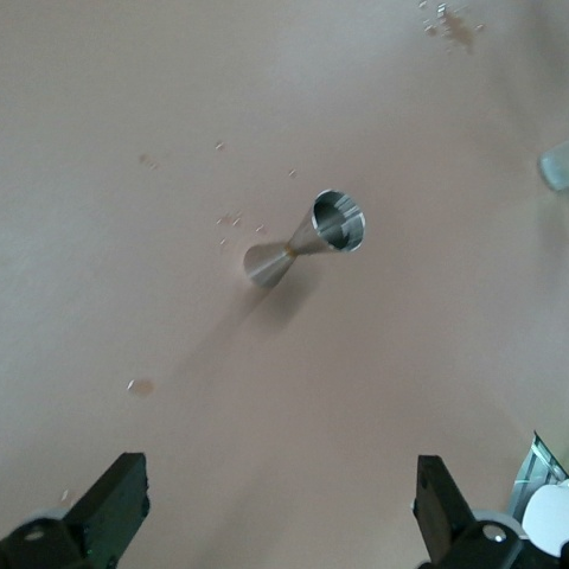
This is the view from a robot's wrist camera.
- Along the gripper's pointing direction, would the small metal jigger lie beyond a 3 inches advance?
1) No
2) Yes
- 2
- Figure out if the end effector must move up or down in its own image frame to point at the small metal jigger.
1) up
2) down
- 1
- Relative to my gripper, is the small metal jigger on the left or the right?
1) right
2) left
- 1
